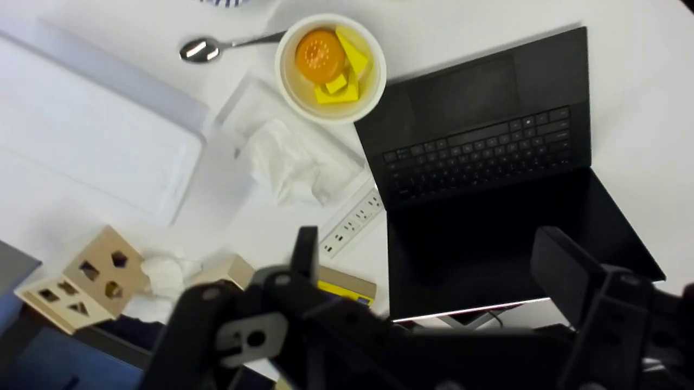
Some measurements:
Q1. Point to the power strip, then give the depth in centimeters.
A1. (352, 222), 75.3 centimetres

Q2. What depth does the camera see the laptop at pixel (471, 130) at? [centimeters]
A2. 61.7

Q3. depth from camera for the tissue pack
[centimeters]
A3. 68.2

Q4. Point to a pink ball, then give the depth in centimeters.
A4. Not in this picture.

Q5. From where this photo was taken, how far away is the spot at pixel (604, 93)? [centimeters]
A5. 57.6

